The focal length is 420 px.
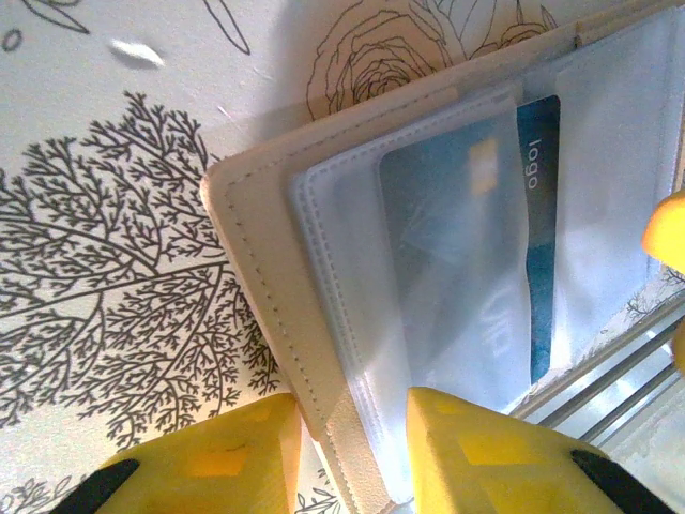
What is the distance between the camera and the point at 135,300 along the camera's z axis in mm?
72

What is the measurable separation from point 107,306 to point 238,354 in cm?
2.7

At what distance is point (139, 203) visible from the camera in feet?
0.222

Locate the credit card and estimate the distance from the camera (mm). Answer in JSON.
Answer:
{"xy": [541, 213], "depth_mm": 107}

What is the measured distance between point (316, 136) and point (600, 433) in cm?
21.0

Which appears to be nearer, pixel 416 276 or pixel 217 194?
pixel 217 194

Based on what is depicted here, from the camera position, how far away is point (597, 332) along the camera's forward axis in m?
0.167

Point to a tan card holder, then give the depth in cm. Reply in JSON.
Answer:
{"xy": [252, 268], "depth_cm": 7.2}

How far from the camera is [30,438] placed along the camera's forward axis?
7.0 centimetres

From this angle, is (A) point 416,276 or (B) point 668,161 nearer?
(A) point 416,276

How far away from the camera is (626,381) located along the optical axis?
7.91 inches

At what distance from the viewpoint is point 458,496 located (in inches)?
2.14

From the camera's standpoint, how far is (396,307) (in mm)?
89

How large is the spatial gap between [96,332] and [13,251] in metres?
0.018

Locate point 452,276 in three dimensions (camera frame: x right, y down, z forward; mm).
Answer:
(24, 4, 94)

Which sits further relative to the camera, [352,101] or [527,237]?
[527,237]

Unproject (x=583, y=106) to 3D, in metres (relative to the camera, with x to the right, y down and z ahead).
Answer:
(0.061, -0.039, 0.106)

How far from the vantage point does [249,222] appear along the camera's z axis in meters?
0.069

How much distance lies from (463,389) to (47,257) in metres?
0.096
